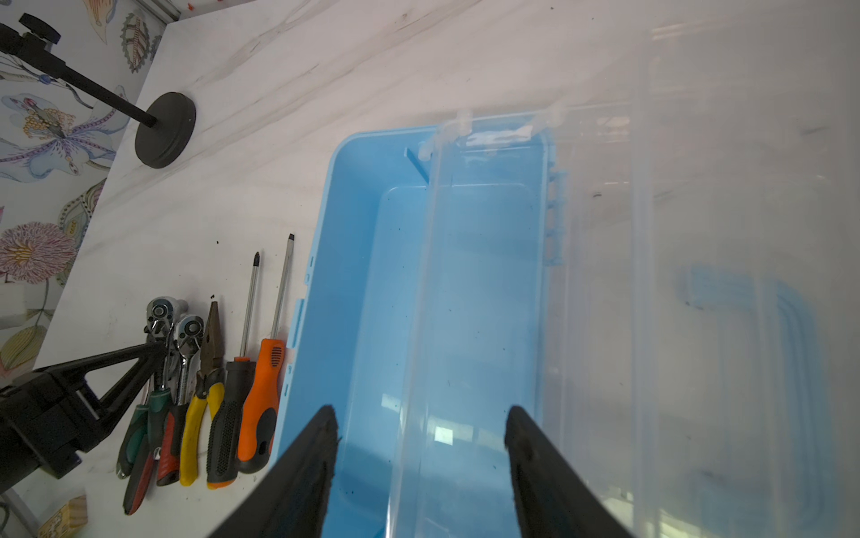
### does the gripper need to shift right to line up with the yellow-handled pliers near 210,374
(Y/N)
N

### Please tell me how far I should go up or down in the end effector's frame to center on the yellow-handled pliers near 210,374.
0.150 m down

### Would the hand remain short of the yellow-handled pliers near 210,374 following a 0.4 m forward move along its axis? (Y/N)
N

